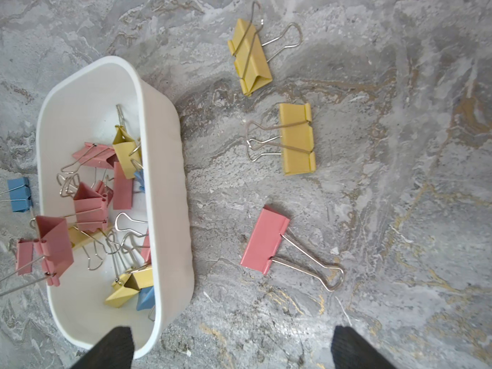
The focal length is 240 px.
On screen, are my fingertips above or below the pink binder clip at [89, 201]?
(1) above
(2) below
2

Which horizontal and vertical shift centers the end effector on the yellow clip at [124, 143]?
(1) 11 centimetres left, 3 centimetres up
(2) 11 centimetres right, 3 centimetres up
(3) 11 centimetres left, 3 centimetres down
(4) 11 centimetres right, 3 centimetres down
1

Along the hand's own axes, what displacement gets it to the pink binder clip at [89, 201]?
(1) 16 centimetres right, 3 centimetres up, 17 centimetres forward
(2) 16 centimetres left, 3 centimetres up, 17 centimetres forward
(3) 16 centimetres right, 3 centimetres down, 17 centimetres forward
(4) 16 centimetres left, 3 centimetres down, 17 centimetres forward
4

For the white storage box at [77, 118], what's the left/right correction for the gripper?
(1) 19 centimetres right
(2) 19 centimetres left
2

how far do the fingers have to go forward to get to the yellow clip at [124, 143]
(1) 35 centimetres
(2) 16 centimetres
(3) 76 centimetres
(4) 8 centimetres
2

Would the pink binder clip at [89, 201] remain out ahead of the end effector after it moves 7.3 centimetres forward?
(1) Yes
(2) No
1

